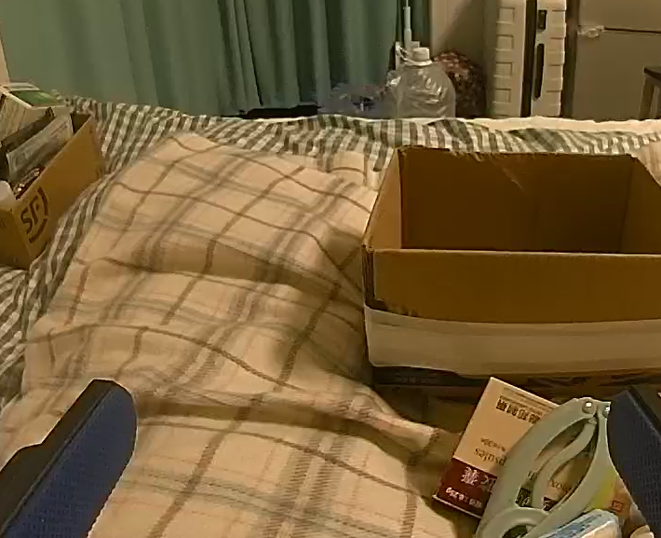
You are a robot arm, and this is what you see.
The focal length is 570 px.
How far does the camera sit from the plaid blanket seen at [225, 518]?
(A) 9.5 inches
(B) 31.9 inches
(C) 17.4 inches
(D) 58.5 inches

A

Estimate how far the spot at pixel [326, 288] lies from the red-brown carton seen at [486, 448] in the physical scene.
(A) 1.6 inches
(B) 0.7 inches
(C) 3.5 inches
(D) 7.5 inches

D

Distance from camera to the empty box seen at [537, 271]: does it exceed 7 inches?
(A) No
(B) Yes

B

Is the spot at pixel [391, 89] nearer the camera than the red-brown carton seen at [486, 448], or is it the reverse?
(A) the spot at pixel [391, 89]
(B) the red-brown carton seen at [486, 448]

B

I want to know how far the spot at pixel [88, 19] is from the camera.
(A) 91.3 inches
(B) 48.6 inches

B

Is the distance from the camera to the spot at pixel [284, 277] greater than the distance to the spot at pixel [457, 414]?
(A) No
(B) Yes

B

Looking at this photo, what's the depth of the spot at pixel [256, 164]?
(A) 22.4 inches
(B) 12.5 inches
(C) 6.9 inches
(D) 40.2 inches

A

